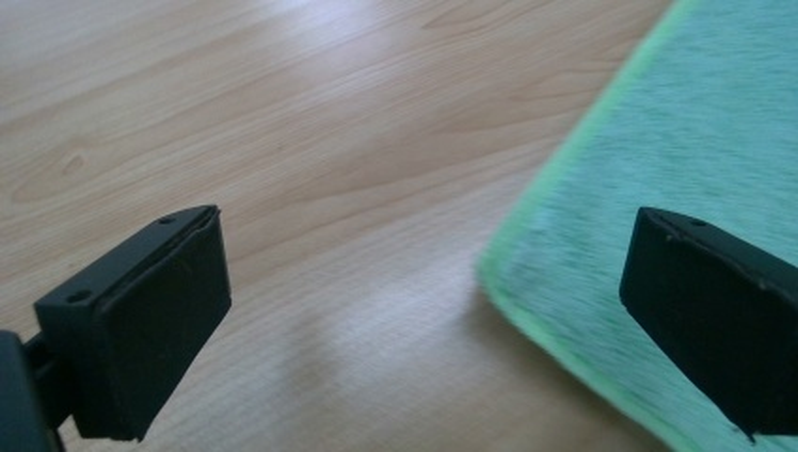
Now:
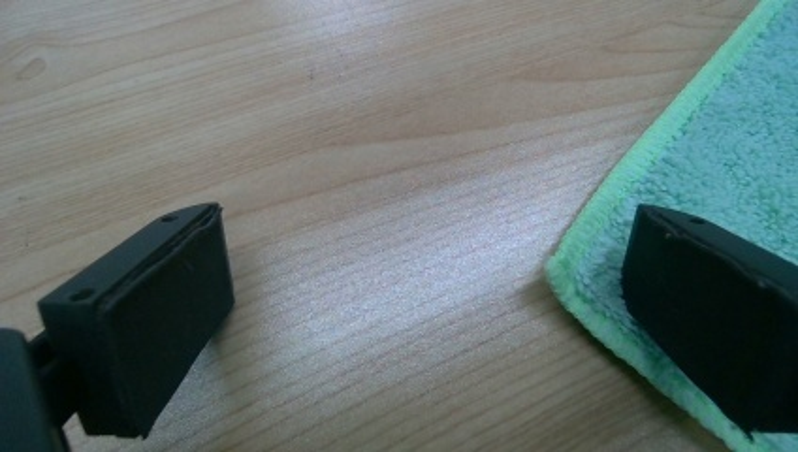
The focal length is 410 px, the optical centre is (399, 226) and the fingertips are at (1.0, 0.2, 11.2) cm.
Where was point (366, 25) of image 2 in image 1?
[322, 101]
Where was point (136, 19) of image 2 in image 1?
[147, 117]
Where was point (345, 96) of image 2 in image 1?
[307, 161]
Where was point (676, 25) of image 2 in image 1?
[573, 72]
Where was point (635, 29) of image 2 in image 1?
[537, 79]
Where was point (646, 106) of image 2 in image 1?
[547, 142]
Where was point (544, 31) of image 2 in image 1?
[464, 89]
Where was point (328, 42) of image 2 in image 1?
[293, 118]
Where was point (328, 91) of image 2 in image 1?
[293, 158]
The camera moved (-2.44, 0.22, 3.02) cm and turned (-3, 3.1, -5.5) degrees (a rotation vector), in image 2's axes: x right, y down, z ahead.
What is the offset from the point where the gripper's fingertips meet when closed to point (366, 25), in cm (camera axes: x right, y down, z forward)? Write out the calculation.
Match in image 1: (322, 101)
Lens distortion: small
Without the rotation = (322, 101) rotated by (3, -3.1, 5.5) degrees = (311, 67)
Disparity in x = 311 - 366 = -55 px
Pixels from centre = 311 - 399 = -88 px
Depth = (focal length * move right - pixels from centre * move ahead) / disparity = (410 * (-2.44) - (-88) * 3.02) / (-55) = (-1000.4 - (-265.76)) / (-55) = -734.64 / (-55) = 13.4 cm
Right of the camera = (x - centre x) * depth / focal length = (366 - 399) * 13.4 / 410 = -1.1 cm
Down from the camera = (y - centre y) * depth / focal length = (25 - 226) * 13.4 / 410 = -6.6 cm
Offset = (right, down, depth) - fingertips = (-1.1, -6.6, 13.4) - (1.0, 0.2, 11.2) = (-2.1, -6.8, 2.2) cm
Between the fingers? no
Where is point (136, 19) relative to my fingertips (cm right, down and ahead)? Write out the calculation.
Match in image 1: (147, 117)
Lens distortion: small
Without the rotation = (147, 117) rotated by (3, -3.1, 5.5) degrees = (124, 63)
Disparity in y = 63 - 19 = 44 px
Pixels from centre = 63 - 226 = -163 px
Depth = (focal length * move down - pixels from centre * move ahead) / disparity = (410 * 0.22 - (-163) * 3.02) / 44 = (90.2 - (-492.26)) / 44 = 582.46 / 44 = 13.2 cm
Right of the camera = (x - centre x) * depth / focal length = (136 - 399) * 13.2 / 410 = -8.5 cm
Down from the camera = (y - centre y) * depth / focal length = (19 - 226) * 13.2 / 410 = -6.7 cm
Offset = (right, down, depth) - fingertips = (-8.5, -6.7, 13.2) - (1.0, 0.2, 11.2) = (-9.5, -6.9, 2.0) cm
Between the fingers? no
